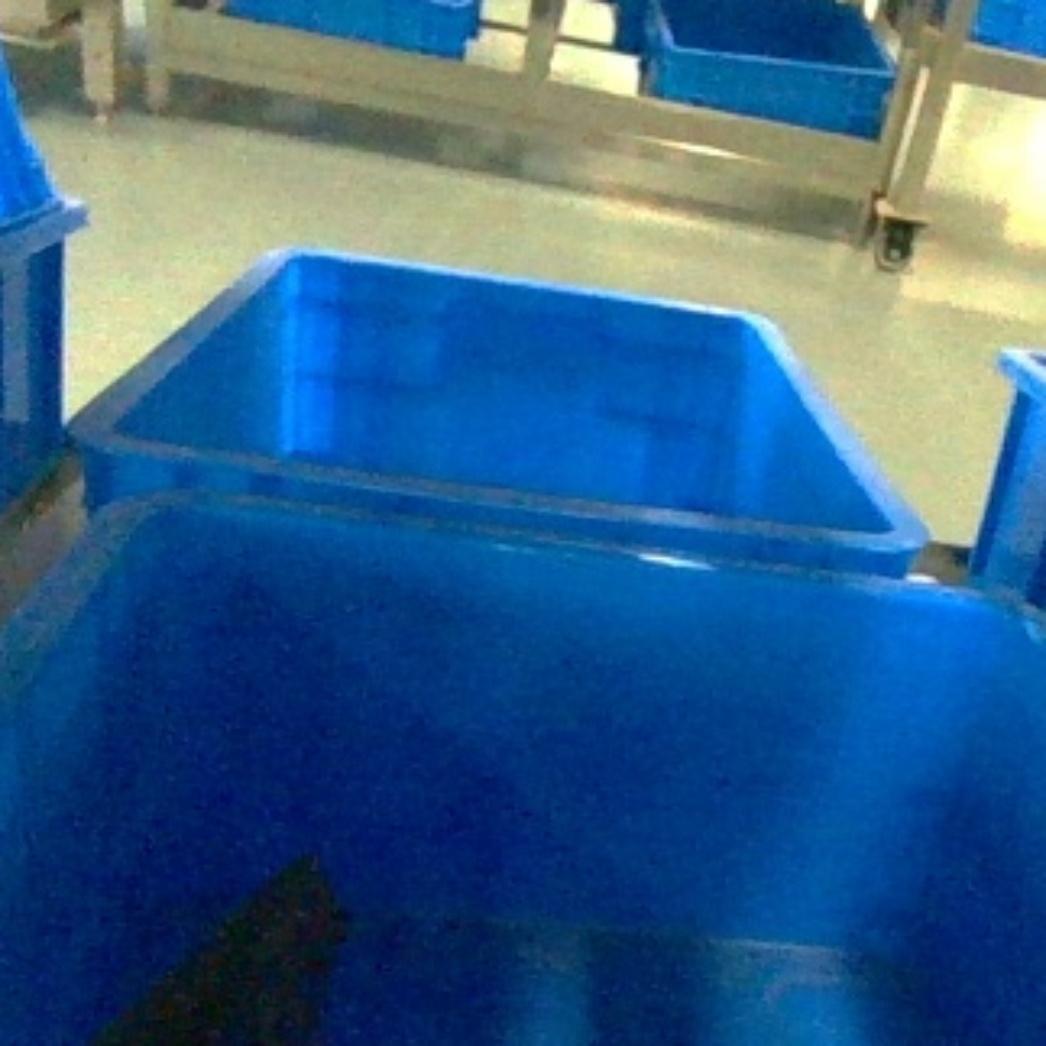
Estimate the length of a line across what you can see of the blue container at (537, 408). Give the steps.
Actual span: about 32.0 cm
Edge pixels: (132, 374), (848, 434)
Span in the image = sqrt((848 - 132)^2 + (434 - 374)^2) = 719 px
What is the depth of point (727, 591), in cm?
45.3
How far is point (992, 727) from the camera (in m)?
0.46
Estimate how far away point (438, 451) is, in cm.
87.6
